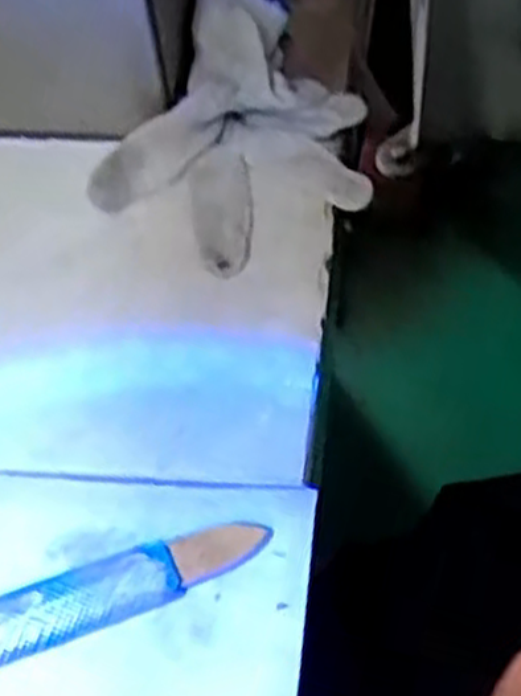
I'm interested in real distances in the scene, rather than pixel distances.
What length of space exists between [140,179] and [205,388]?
0.126 meters

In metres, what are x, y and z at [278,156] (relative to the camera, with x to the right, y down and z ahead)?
(0.009, -0.095, 0.535)

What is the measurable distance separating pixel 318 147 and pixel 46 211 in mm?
139

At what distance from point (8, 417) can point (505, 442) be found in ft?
3.319

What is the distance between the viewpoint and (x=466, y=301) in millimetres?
1364

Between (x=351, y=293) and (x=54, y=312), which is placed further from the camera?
(x=351, y=293)

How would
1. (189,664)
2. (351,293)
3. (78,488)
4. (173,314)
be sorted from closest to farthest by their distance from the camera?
(189,664) → (78,488) → (173,314) → (351,293)

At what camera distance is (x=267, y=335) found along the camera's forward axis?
48.3cm

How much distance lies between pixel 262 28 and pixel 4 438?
25.6 cm

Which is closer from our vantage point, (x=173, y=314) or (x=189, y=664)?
(x=189, y=664)

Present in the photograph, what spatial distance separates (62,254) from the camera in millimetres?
509

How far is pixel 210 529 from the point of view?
1.410ft

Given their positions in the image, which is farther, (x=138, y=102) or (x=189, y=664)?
(x=138, y=102)

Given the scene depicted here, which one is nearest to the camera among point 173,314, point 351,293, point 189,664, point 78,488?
point 189,664

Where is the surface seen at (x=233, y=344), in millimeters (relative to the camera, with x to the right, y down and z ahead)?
(-13, -1, 481)

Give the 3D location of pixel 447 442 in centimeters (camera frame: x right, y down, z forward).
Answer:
(25.0, 12.6, 136.2)

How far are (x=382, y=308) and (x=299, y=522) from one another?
3.095ft

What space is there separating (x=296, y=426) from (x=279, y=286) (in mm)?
75

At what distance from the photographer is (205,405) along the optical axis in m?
0.466

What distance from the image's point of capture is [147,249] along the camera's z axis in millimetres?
511

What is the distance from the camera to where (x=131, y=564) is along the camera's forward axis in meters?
0.417

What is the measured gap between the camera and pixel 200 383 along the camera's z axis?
0.471 meters

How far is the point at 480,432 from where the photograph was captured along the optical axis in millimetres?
1371
